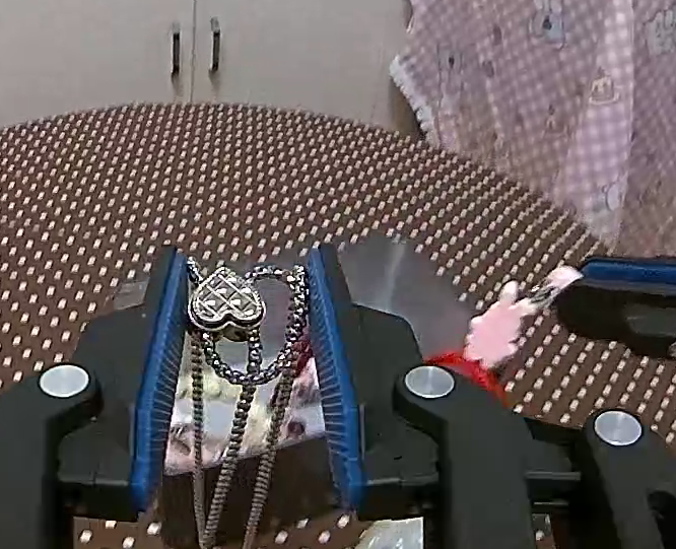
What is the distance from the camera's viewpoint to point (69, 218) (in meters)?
0.38

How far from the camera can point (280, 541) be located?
0.24m

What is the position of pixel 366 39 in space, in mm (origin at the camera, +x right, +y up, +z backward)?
(60, 432, -1105)

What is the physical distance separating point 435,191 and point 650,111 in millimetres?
599

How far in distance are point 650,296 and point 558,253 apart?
27.5 centimetres

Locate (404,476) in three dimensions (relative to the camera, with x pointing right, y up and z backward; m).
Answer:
(0.009, -0.025, -0.075)

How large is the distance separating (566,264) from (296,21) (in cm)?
78.9

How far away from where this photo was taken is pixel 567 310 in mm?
167

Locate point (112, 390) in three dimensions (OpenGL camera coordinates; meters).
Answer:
(-0.030, -0.017, -0.082)

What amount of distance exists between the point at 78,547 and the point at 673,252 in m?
1.18

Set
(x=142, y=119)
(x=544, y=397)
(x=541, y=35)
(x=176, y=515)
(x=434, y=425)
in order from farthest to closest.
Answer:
(x=541, y=35) → (x=142, y=119) → (x=544, y=397) → (x=176, y=515) → (x=434, y=425)

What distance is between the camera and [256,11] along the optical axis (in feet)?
3.23

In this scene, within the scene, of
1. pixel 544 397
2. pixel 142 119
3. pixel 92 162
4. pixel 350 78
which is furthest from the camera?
pixel 350 78

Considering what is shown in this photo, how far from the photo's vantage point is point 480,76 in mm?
1055

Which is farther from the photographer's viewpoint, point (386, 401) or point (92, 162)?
point (92, 162)

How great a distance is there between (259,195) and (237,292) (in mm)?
320

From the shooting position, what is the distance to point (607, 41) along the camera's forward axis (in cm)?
77.8

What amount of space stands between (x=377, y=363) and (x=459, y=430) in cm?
1.9

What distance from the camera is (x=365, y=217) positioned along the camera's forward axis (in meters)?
0.43

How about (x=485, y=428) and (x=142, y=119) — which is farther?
(x=142, y=119)

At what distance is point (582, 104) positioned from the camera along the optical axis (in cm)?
84.8

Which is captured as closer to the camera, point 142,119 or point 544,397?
point 544,397

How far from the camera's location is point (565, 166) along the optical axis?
2.814 feet
